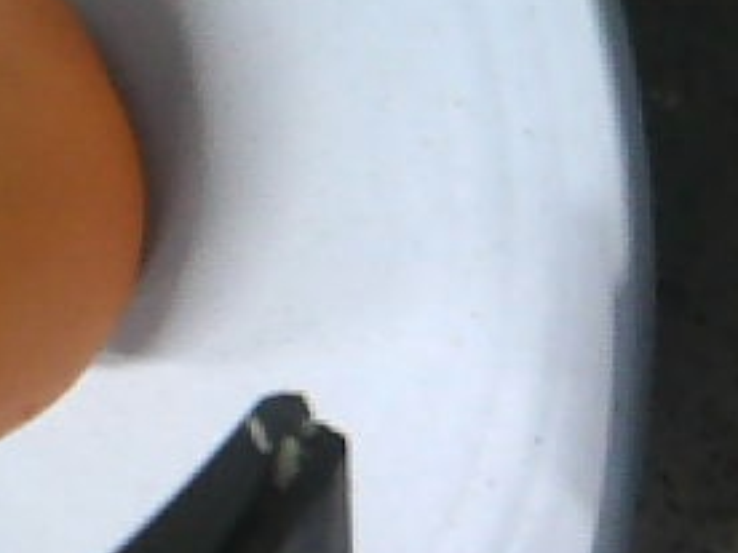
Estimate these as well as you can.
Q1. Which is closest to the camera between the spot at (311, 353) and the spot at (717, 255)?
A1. The spot at (717, 255)

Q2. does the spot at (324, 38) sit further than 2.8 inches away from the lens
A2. Yes

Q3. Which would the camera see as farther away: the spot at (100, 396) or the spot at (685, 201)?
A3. The spot at (100, 396)

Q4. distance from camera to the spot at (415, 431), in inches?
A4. 7.0 inches

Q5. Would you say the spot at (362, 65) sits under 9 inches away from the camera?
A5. Yes

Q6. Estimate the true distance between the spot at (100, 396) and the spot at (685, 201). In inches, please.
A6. 4.3 inches

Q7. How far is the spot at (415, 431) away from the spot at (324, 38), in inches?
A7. 2.1 inches

